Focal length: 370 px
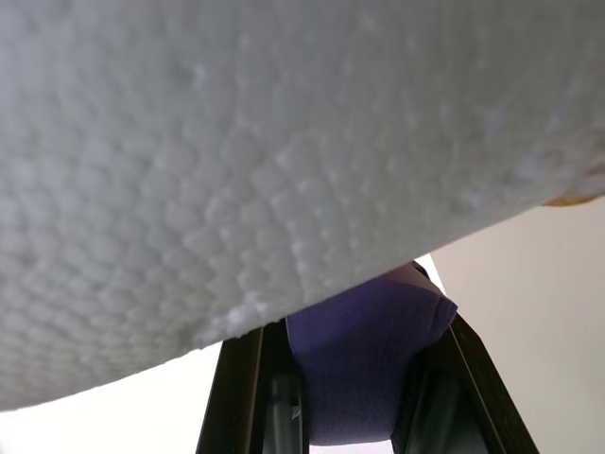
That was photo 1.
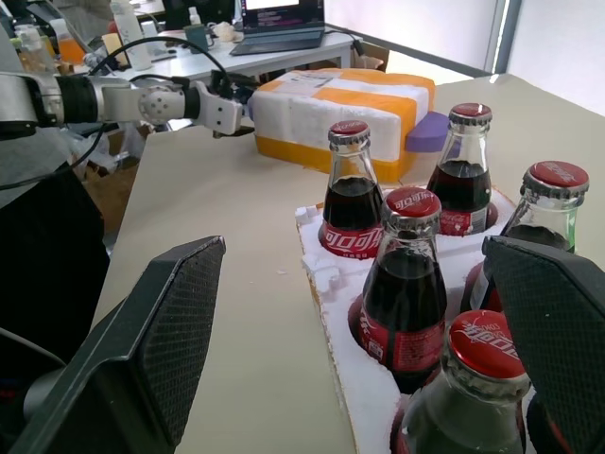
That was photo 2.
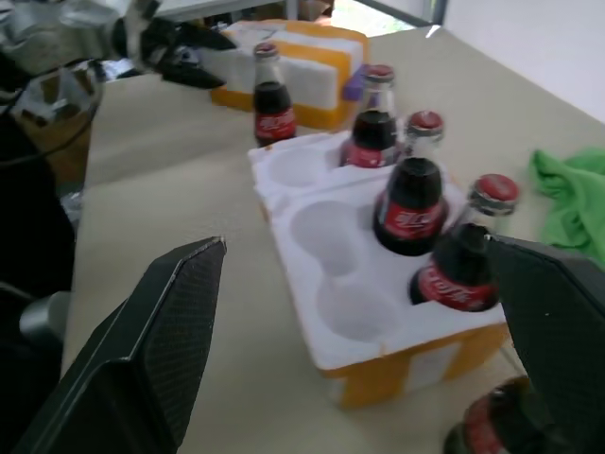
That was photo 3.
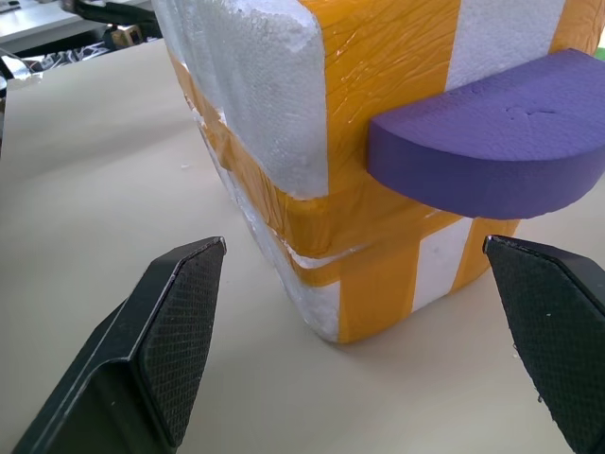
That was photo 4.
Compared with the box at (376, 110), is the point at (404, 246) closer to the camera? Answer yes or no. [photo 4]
no
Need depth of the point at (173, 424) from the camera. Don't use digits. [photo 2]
seven centimetres
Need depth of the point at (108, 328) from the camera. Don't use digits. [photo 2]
six centimetres
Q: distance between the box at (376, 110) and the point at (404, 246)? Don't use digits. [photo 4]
nine centimetres
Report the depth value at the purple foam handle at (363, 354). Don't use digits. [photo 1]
seven centimetres
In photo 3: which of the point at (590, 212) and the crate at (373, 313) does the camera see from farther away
the point at (590, 212)
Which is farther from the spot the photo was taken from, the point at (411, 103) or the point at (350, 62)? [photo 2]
the point at (350, 62)
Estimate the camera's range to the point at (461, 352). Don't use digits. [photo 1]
seven centimetres
